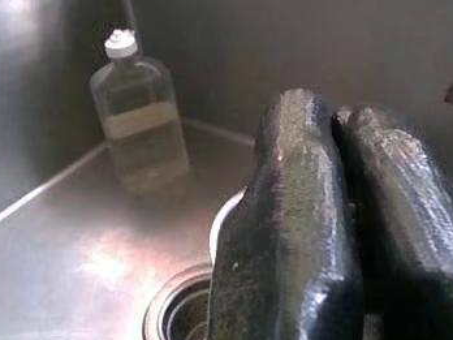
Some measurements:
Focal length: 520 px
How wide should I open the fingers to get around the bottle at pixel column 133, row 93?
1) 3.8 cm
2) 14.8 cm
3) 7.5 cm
3)
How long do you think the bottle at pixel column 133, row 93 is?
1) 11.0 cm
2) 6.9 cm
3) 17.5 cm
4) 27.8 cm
3)
